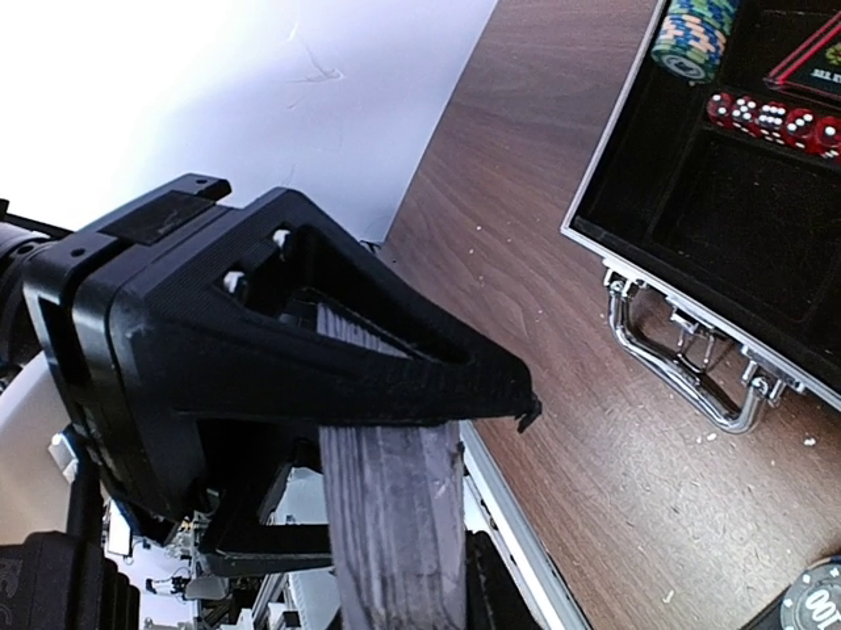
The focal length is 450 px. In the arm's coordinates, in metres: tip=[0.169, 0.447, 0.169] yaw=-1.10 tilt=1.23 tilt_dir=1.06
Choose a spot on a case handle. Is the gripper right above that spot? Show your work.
Case handle: pixel (687, 377)
Spot straight below the gripper: (716, 507)
Offset right in the image ≈ 0.001 m
Offset up in the image ≈ 0.066 m
Image right, in the arm's axes = (cos(yaw), sin(yaw)) = (cos(-1.10), sin(-1.10)) = (0.454, -0.891)
Image up, in the arm's axes = (-sin(yaw), cos(yaw)) = (0.891, 0.454)
Move = offset right × image right + offset up × image up = 0.001 × (0.454, -0.891) + 0.066 × (0.891, 0.454) = (0.059, 0.029) m
Goal = tip + move = (0.169, 0.447) + (0.059, 0.029) = (0.228, 0.476) m
Distance to move = √(0.059² + 0.029²) = 0.066 m
Lined up (within 0.02 m)? 0.066 ≥ 0.02, so no
